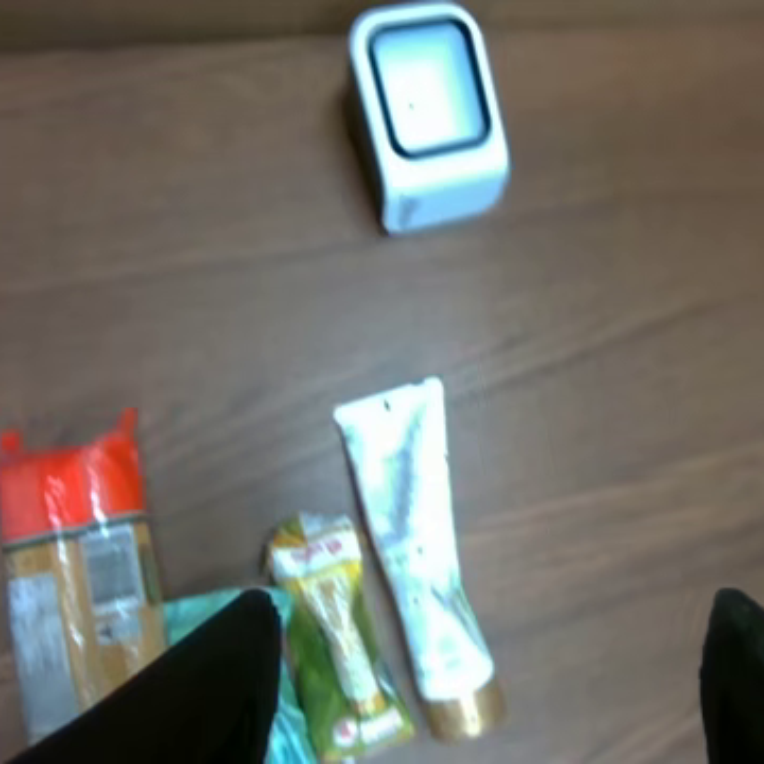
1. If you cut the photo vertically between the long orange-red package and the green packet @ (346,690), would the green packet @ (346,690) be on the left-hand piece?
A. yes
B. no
B. no
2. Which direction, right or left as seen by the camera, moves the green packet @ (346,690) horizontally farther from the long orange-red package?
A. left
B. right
B. right
